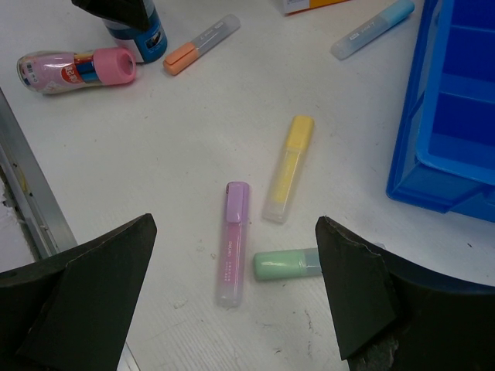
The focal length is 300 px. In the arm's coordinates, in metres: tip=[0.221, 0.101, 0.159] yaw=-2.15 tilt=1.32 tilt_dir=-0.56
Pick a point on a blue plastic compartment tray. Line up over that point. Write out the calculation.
Blue plastic compartment tray: pixel (442, 171)
Where the gripper would land: (253, 273)
Gap right in the picture ≈ 0.143 m
Gap up in the picture ≈ 0.056 m
Picture right, in the arm's axes = (cos(yaw), sin(yaw)) = (cos(-2.15), sin(-2.15)) = (-0.547, -0.837)
Picture up, in the arm's axes = (-sin(yaw), cos(yaw)) = (0.837, -0.547)
Move = gap right × picture right + gap up × picture up = 0.143 × (-0.547, -0.837) + 0.056 × (0.837, -0.547) = (-0.031, -0.150) m
Goal = tip + move = (0.221, 0.101) + (-0.031, -0.150) = (0.190, -0.049) m
Distance to move = √((-0.031)² + (-0.150)²) = 0.153 m
Already lined up (within 0.02 m)? 0.153 ≥ 0.02, so no
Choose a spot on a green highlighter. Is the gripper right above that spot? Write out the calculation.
Green highlighter: pixel (291, 263)
Where the gripper would land: (253, 273)
Gap right in the picture ≈ 0.034 m
Gap up in the picture ≈ 0.006 m
Picture right, in the arm's axes = (cos(yaw), sin(yaw)) = (cos(-2.15), sin(-2.15)) = (-0.547, -0.837)
Picture up, in the arm's axes = (-sin(yaw), cos(yaw)) = (0.837, -0.547)
Move = gap right × picture right + gap up × picture up = 0.034 × (-0.547, -0.837) + 0.006 × (0.837, -0.547) = (-0.014, -0.032) m
Goal = tip + move = (0.221, 0.101) + (-0.014, -0.032) = (0.207, 0.069) m
Distance to move = √((-0.014)² + (-0.032)²) = 0.035 m
Lined up (within 0.02 m)? 0.035 ≥ 0.02, so no
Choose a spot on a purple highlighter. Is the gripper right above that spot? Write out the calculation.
Purple highlighter: pixel (233, 254)
Where the gripper would land: (253, 273)
Gap right in the picture ≈ -0.017 m
Gap up in the picture ≈ 0.015 m
Picture right, in the arm's axes = (cos(yaw), sin(yaw)) = (cos(-2.15), sin(-2.15)) = (-0.547, -0.837)
Picture up, in the arm's axes = (-sin(yaw), cos(yaw)) = (0.837, -0.547)
Move = gap right × picture right + gap up × picture up = -0.017 × (-0.547, -0.837) + 0.015 × (0.837, -0.547) = (0.022, 0.006) m
Goal = tip + move = (0.221, 0.101) + (0.022, 0.006) = (0.243, 0.107) m
Distance to move = √(0.022² + 0.006²) = 0.023 m
Lined up (within 0.02 m)? 0.023 ≥ 0.02, so no
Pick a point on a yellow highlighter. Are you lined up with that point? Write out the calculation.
Yellow highlighter: pixel (282, 188)
Where the gripper would land: (253, 273)
Gap right in the picture ≈ 0.030 m
Gap up in the picture ≈ 0.077 m
Picture right, in the arm's axes = (cos(yaw), sin(yaw)) = (cos(-2.15), sin(-2.15)) = (-0.547, -0.837)
Picture up, in the arm's axes = (-sin(yaw), cos(yaw)) = (0.837, -0.547)
Move = gap right × picture right + gap up × picture up = 0.030 × (-0.547, -0.837) + 0.077 × (0.837, -0.547) = (0.048, -0.067) m
Goal = tip + move = (0.221, 0.101) + (0.048, -0.067) = (0.269, 0.034) m
Distance to move = √(0.048² + (-0.067)²) = 0.082 m
Lined up (within 0.02 m)? 0.082 ≥ 0.02, so no
